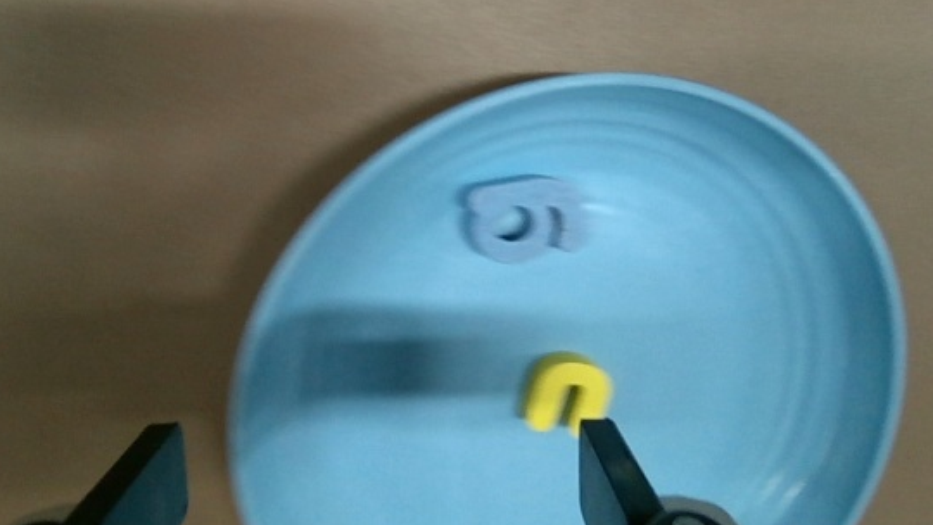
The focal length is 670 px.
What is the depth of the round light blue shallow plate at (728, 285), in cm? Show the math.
Physical size ≈ 18.9 cm
Edges: (233, 392), (895, 276)
Apparent size = √((895 - 233)² + (392 - 276)²) = 672 px
Depth = focal length × physical size / apparent size = 670 × 18.9 / 672 = 18.8 cm
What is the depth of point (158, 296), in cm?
18.8
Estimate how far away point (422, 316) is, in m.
0.196
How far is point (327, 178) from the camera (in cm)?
18.8
